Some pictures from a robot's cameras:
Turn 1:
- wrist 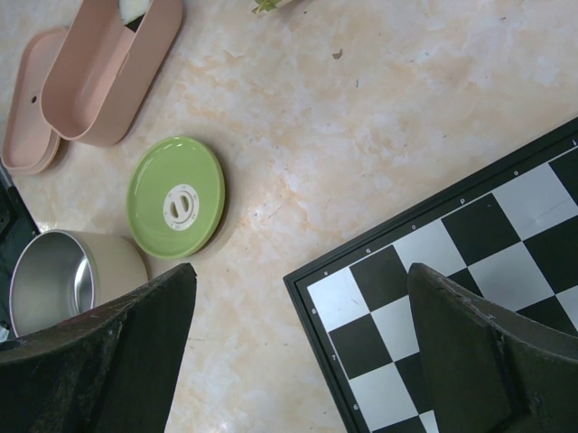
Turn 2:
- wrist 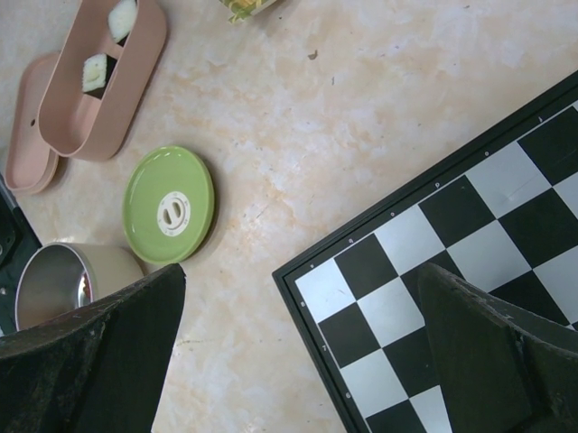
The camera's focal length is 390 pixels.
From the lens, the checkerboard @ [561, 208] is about nine inches away.
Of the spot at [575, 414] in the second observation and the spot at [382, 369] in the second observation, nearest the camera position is the spot at [575, 414] in the second observation.
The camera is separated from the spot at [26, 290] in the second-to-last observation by fifteen inches.
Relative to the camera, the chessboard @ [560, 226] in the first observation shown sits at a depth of nine inches.
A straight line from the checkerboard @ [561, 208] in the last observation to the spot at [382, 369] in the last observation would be six inches long.
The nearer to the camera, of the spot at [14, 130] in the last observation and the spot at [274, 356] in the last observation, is the spot at [274, 356] in the last observation.
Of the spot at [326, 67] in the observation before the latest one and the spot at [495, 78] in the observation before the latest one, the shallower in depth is the spot at [495, 78] in the observation before the latest one.
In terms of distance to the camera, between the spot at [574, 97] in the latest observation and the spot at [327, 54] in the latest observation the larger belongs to the spot at [327, 54] in the latest observation.
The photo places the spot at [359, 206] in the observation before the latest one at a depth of twelve inches.
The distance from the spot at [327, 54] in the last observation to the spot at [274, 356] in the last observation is ten inches.
